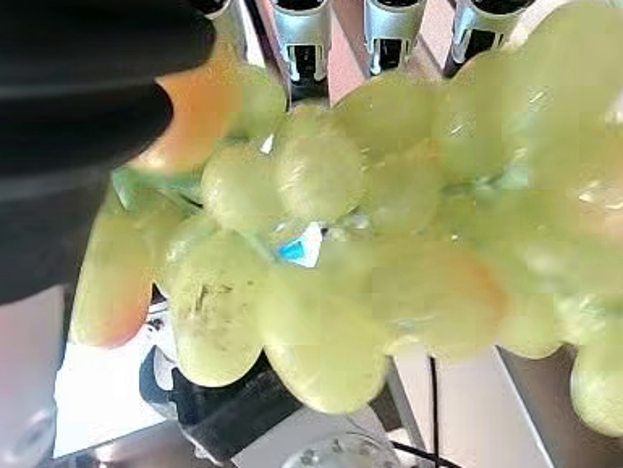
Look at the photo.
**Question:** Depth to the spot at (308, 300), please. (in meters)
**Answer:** About 0.091 metres

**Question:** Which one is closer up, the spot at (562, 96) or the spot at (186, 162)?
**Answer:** The spot at (562, 96)

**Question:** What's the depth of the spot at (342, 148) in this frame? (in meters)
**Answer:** About 0.088 metres

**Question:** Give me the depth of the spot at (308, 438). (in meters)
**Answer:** About 0.226 metres

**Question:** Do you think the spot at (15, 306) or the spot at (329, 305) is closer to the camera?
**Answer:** The spot at (15, 306)

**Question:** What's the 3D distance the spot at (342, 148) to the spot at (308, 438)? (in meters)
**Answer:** About 0.174 metres

